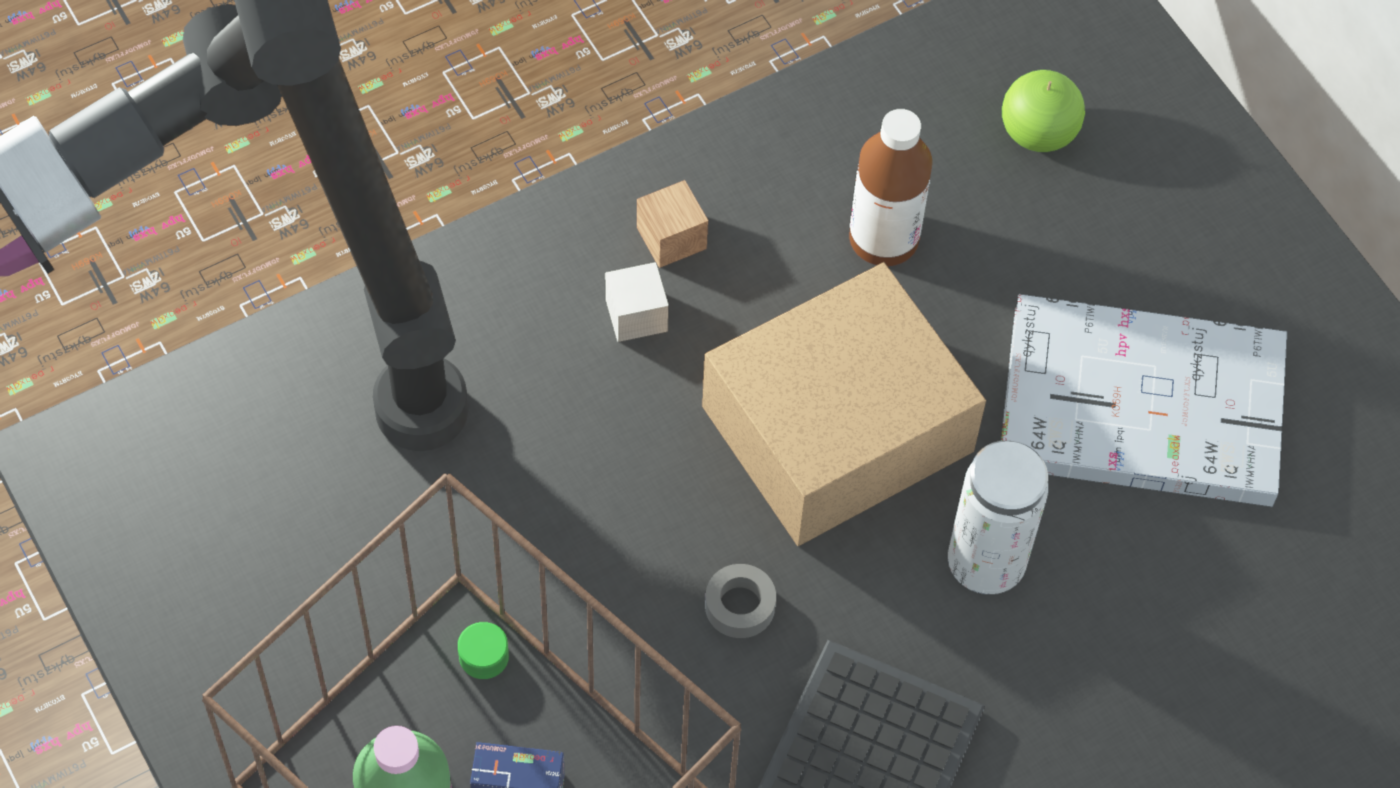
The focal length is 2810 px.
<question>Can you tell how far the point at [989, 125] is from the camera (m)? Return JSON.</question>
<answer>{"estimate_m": 2.41}</answer>
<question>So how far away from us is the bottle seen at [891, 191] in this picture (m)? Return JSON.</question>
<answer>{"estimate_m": 2.24}</answer>
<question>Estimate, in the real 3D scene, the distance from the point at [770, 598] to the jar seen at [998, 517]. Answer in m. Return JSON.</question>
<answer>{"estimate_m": 0.20}</answer>
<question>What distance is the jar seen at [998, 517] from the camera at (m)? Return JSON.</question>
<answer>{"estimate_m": 2.08}</answer>
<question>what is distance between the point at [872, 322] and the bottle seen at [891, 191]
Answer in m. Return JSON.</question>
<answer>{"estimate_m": 0.11}</answer>
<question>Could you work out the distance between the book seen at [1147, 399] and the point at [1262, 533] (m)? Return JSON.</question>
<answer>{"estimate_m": 0.14}</answer>
